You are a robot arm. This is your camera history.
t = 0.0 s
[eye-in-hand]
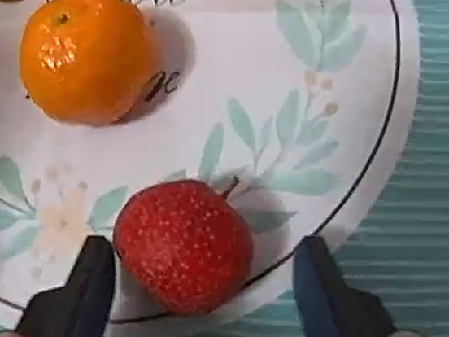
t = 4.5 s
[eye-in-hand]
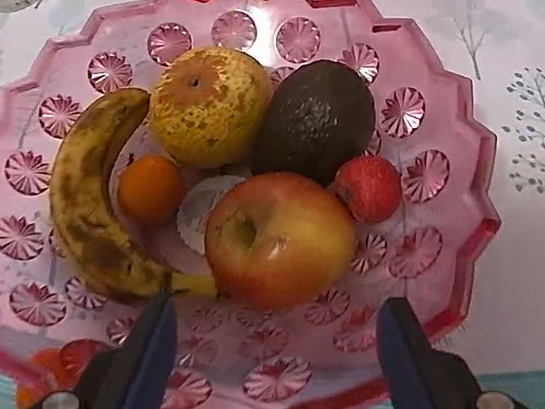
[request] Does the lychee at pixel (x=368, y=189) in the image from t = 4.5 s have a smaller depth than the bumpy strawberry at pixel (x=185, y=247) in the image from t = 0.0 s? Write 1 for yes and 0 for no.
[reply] 0
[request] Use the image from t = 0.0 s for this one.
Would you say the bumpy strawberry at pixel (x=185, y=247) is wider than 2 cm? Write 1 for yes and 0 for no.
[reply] 1
